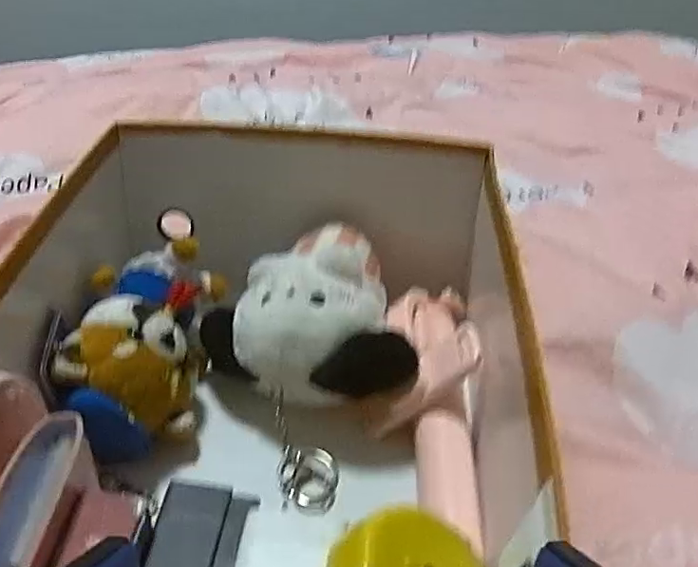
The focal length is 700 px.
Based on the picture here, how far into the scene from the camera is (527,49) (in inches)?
49.69

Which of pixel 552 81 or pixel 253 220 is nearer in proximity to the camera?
pixel 253 220

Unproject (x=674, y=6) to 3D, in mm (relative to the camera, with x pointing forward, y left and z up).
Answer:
(1956, -1007, 899)

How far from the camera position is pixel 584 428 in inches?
12.53

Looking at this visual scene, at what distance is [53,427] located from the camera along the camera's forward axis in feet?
0.73

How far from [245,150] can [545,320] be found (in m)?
0.19

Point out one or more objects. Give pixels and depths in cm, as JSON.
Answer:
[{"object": "pink case", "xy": [31, 490], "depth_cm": 20.4}, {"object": "pink stick", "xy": [445, 444], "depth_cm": 32.8}, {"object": "blue-and-white duck", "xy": [160, 276], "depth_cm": 37.8}, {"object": "white plush", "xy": [309, 326], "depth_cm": 33.9}, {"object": "grey block", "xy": [188, 549], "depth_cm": 20.9}]

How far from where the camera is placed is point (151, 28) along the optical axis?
206.8cm

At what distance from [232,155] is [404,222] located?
10.7cm

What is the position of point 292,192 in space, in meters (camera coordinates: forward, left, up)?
(0.415, 0.033, 0.054)

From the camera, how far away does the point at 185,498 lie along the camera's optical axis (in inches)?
9.01

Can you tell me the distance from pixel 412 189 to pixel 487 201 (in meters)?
0.05

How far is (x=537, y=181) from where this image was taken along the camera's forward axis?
0.71m

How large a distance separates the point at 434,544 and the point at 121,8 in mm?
2189

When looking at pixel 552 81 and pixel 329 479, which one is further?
pixel 552 81

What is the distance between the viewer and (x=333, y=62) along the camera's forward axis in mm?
1109

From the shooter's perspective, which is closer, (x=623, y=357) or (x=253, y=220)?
(x=623, y=357)

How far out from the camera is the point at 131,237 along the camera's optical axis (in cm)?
44.0
